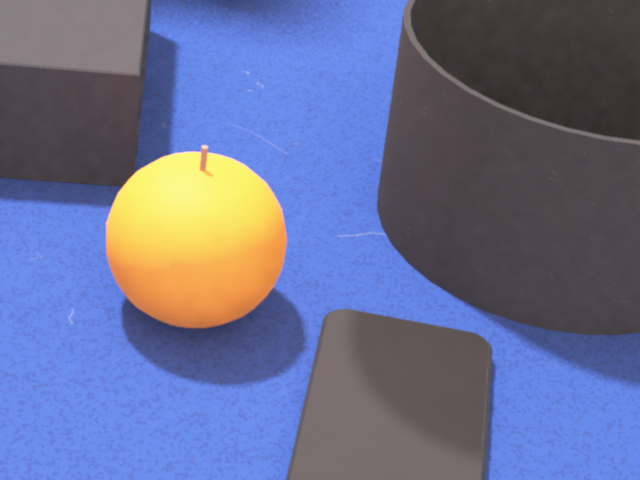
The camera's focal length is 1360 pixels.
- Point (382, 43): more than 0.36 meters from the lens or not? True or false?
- true
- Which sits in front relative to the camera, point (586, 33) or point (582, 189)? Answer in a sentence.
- Looking at point (586, 33) and point (582, 189), the camera sits closer to point (582, 189).
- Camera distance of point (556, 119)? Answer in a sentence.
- Point (556, 119) appears at a camera distance of 0.696 meters.
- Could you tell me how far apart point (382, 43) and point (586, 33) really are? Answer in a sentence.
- Taking depth into account, point (382, 43) and point (586, 33) are 0.141 meters apart.
